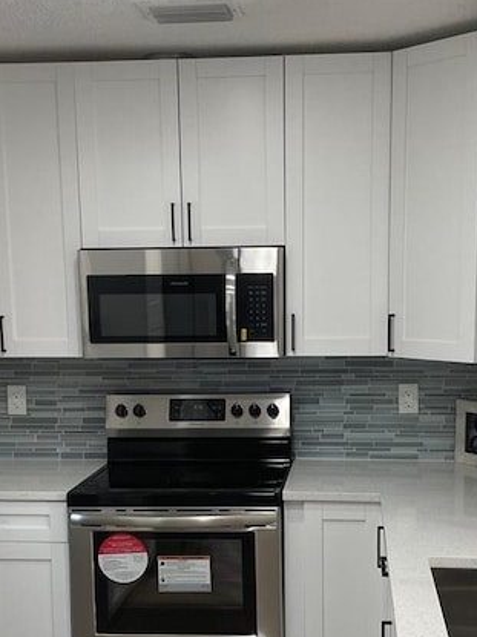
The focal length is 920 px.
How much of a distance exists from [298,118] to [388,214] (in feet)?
1.50

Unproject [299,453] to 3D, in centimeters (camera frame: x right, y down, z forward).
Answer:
(25, 54, 365)

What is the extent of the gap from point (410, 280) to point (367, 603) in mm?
1134

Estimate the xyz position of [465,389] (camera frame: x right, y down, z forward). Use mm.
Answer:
(890, 278, 3566)

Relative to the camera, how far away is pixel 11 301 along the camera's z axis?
3.43 m

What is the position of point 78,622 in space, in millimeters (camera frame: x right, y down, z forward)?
(-562, 1067, 3137)

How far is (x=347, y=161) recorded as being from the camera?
3288 mm

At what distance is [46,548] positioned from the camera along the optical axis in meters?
3.19

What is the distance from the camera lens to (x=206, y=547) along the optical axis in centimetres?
308

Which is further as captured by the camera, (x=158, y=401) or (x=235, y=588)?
(x=158, y=401)

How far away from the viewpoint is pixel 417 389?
3.60m

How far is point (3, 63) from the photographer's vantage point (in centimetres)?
343

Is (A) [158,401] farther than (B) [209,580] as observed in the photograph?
Yes

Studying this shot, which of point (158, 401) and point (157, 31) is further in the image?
point (158, 401)

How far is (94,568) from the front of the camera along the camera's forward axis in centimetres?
312

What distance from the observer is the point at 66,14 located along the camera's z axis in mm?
2875

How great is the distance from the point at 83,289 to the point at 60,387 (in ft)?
1.91

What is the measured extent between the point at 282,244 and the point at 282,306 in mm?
219

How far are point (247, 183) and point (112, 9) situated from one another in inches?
30.3

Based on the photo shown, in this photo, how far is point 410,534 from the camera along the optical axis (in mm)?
2486

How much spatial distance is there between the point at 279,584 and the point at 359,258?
1.18 meters
